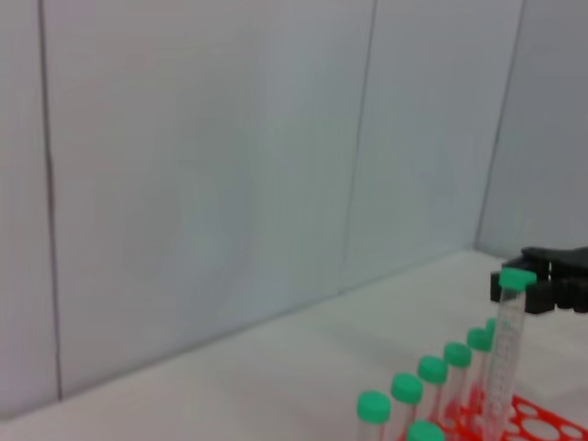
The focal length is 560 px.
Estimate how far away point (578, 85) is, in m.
0.88
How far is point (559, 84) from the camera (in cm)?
89.5
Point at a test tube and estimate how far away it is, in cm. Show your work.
Position in the image: (374, 406)
Endpoints: (357, 415), (389, 415)
Size in the image = 389 - 357 = 32 px
Real size ≈ 1.9 cm
Distance from the camera = focal length · real size / size in the image = 560 · 1.9 / 32 = 33.2 cm
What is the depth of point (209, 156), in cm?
56.1
